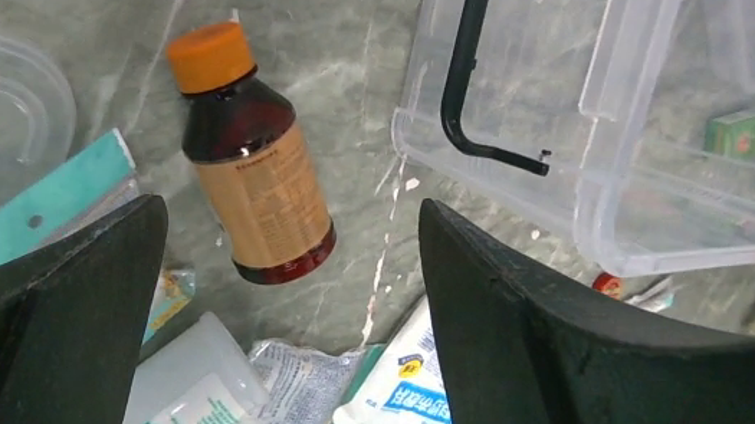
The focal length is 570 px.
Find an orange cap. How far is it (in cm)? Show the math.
Location: (210, 56)
Edge pixels: (172, 72), (246, 44)
Size in pixels = √((246 − 172)² + (72 − 44)²) = 79 px
Actual size ≈ 2.8 cm
Distance from the camera = focal length × actual size / size in pixels = 570 × 2.8 / 79 = 20.2 cm
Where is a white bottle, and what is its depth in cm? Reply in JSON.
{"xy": [191, 391], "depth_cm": 21.8}
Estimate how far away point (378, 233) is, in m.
0.29
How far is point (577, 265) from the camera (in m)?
0.38
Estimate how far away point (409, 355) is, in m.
0.30
